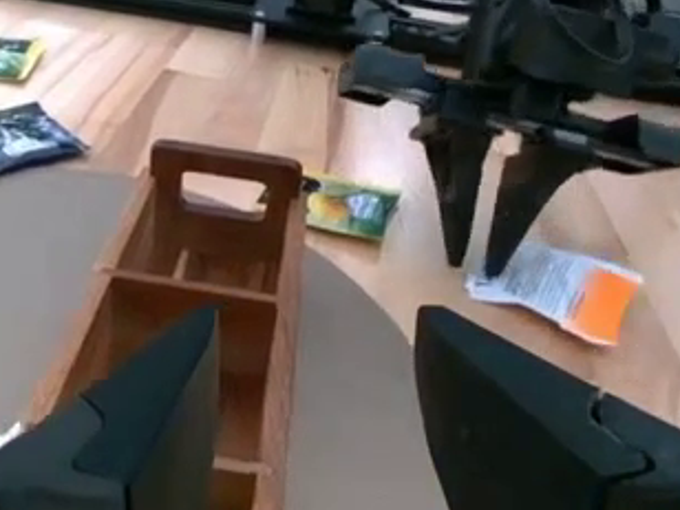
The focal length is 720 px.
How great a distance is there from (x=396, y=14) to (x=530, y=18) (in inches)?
14.16

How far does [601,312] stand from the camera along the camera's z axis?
38.4 cm

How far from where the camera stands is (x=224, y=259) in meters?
0.34

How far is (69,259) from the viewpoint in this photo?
339 mm

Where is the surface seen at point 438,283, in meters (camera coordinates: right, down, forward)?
(0.050, 0.014, 0.382)

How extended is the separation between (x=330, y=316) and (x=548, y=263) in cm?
14.2

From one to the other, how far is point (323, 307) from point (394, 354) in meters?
0.04

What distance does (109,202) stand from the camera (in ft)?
1.26

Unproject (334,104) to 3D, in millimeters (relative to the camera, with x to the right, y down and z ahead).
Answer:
(-6, -116, 550)

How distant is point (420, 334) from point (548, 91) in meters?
0.29

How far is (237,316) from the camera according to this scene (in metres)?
0.27

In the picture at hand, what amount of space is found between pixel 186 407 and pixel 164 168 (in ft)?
0.83

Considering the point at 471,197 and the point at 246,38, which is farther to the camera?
the point at 246,38

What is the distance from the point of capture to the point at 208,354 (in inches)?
3.57

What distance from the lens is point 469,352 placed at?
0.09m

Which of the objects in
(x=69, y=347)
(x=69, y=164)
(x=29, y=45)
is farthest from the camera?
(x=29, y=45)

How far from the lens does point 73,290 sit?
0.32 m

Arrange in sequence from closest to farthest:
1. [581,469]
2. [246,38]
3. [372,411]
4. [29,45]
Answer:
[581,469], [372,411], [29,45], [246,38]

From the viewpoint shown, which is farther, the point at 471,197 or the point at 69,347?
the point at 471,197

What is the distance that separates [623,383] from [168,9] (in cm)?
50.8

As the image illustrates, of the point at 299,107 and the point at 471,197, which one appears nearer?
the point at 471,197

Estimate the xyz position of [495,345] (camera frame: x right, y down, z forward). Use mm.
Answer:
(19, 11, 92)

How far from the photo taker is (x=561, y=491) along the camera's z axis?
69 mm
